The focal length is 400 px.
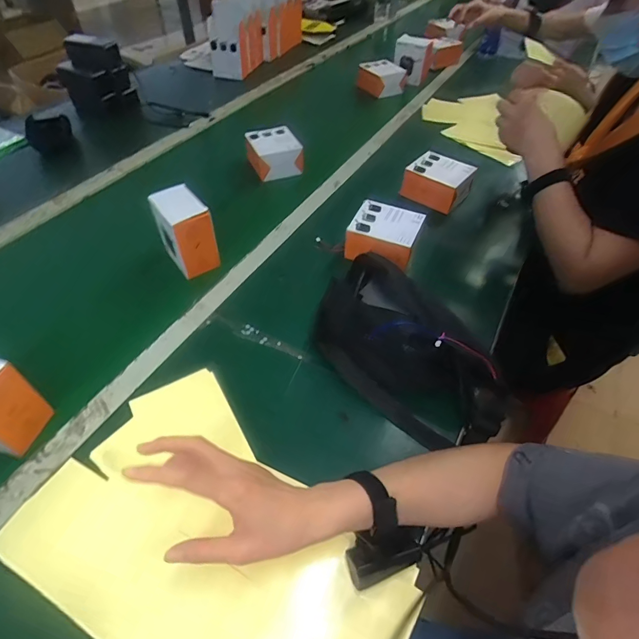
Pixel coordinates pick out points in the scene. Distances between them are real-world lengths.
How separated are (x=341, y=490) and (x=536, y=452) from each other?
20.3 centimetres

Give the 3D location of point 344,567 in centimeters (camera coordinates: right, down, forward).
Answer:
(2.6, 25.2, 41.2)

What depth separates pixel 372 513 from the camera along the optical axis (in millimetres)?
384

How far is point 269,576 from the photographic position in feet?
1.340

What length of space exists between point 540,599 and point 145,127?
4.163ft

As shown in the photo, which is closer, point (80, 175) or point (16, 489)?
point (16, 489)

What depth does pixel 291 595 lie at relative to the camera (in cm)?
39.8

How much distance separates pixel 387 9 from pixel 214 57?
0.811 metres

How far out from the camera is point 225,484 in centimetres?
35.0

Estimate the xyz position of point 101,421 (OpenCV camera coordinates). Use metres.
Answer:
(-0.278, 0.130, 0.516)

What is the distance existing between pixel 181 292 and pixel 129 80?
59.5 centimetres

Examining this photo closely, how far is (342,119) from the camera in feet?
4.244

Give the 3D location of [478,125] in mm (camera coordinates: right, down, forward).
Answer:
(425, -519, 1081)

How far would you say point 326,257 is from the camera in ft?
2.368

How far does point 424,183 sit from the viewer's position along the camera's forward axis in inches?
31.63

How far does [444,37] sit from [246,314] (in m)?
1.213

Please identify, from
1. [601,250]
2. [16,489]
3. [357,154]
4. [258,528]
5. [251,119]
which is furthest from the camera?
[251,119]

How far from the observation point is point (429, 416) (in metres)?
0.518

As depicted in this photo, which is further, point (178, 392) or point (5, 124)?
point (5, 124)

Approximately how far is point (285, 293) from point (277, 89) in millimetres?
949

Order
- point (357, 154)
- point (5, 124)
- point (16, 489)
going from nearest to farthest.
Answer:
point (16, 489) → point (357, 154) → point (5, 124)

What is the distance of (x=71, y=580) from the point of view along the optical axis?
0.402 meters

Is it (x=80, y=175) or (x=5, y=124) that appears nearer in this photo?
(x=80, y=175)
